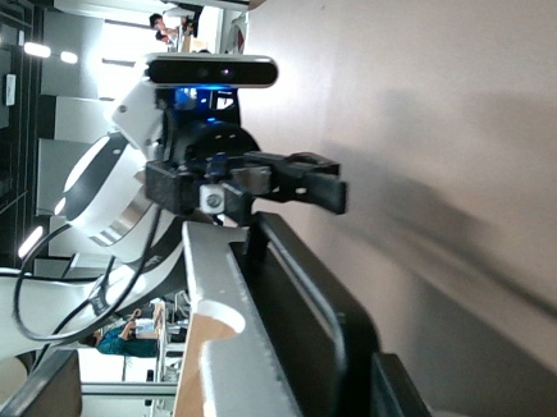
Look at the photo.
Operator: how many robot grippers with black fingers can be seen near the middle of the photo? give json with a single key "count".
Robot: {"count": 1}
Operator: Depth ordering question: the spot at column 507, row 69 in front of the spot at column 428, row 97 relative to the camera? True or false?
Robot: True
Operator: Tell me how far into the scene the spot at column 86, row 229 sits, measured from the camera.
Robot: Roughly 46.0 cm
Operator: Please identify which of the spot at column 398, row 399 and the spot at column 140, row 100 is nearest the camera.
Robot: The spot at column 398, row 399
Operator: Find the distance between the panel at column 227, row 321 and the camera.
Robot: Roughly 19.3 cm
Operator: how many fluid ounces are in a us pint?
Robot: 16 fluid ounces
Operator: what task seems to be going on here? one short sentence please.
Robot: a robot arm seems to be working with its gripper close to a plain, pale surface.
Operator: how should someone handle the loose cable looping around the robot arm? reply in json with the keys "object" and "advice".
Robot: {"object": "black cable", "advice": "keep it clear of the moving joints and don't tug on it"}
